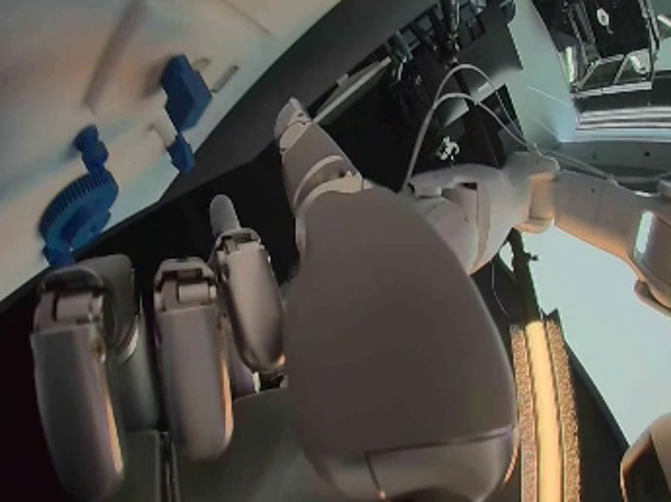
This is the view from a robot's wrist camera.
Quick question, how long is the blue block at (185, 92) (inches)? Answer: 1.1 inches
